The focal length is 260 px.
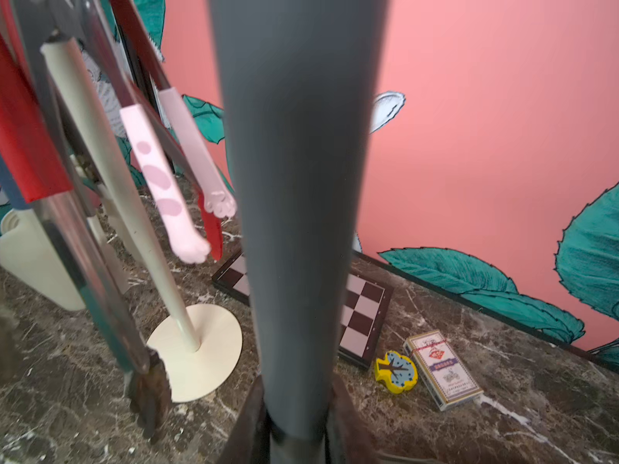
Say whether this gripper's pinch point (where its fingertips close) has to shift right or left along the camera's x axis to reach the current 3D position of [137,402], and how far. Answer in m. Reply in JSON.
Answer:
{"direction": "left", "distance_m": 0.115}

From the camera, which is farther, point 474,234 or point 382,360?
point 474,234

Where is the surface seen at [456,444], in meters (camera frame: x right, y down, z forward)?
(0.178, 0.242, 0.322)

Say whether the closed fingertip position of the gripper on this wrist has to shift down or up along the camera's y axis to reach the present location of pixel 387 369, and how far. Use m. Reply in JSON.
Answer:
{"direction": "down", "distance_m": 0.126}

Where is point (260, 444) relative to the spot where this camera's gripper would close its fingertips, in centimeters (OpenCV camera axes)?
(-0.7, -0.1, -2.7)

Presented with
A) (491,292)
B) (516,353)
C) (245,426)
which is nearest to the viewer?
(245,426)

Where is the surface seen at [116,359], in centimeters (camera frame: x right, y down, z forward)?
(-12.6, 7.7, 15.9)

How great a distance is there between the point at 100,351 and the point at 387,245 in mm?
524

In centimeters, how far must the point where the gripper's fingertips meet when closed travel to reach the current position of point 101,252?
13.6

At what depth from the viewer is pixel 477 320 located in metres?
0.460

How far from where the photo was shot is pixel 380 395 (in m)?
0.353

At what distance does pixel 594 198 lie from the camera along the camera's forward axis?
368 mm

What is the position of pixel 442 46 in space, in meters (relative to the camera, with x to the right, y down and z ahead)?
(0.176, -0.231, 0.366)

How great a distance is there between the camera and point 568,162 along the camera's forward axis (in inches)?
14.31

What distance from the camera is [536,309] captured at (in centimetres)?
47.1

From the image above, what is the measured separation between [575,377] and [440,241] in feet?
0.837

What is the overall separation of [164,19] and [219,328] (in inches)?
23.81

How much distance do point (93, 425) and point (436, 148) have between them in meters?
0.587

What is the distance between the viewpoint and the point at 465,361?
0.403 metres

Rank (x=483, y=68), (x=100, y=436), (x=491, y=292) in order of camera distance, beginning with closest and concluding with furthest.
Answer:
(x=100, y=436) < (x=483, y=68) < (x=491, y=292)

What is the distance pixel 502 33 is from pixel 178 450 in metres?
0.599

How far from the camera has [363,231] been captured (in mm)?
566

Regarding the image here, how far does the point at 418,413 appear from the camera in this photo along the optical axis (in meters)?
0.343

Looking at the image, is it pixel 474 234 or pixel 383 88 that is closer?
pixel 383 88

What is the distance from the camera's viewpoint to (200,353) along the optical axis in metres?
0.363

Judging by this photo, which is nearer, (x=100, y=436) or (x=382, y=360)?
(x=100, y=436)

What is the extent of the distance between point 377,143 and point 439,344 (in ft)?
1.039
